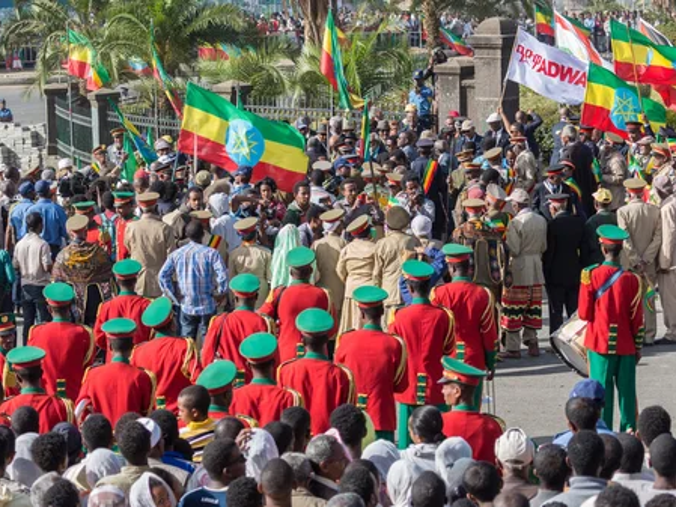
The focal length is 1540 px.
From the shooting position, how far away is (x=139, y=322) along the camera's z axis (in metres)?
11.4

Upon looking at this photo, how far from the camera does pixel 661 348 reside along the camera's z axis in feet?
48.7

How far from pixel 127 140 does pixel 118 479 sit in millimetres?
12833

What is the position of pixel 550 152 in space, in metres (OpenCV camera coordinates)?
(3.21, -1.53, 23.34)

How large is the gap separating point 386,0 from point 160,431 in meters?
29.1

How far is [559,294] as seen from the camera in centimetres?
1459

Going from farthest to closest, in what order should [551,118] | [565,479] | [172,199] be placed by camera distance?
1. [551,118]
2. [172,199]
3. [565,479]

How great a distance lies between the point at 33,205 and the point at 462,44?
13.5 metres

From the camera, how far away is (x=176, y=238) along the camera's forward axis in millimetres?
14044

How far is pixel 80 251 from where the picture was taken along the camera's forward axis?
527 inches

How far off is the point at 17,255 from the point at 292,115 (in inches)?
408

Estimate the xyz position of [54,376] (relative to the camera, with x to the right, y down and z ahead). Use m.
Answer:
(-2.00, 0.87, 10.80)

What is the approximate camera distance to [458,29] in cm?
4883

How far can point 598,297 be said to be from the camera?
11.8m

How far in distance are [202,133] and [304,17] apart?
15253 millimetres

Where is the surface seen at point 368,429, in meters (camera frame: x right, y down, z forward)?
(0.17, 1.01, 8.78)

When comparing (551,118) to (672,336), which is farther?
(551,118)

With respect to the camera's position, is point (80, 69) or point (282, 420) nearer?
point (282, 420)

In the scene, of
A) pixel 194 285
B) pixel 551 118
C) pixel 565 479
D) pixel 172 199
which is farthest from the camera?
pixel 551 118

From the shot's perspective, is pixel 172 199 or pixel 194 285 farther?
pixel 172 199

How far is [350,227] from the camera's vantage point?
1298 centimetres

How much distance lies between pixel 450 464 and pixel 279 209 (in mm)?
7856

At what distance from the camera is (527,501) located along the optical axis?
6821mm
